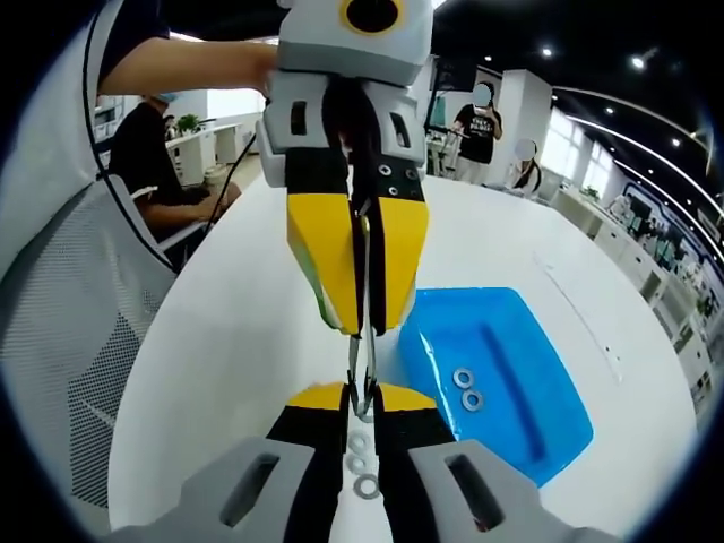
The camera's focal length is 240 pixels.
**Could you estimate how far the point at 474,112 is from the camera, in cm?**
165.9 centimetres

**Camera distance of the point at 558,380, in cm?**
13.3 centimetres

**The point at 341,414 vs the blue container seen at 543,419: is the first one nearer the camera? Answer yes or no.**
yes

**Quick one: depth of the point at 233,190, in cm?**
80.8 centimetres

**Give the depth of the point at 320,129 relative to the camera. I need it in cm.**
8.3 centimetres

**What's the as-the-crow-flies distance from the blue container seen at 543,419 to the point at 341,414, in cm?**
18.6 centimetres

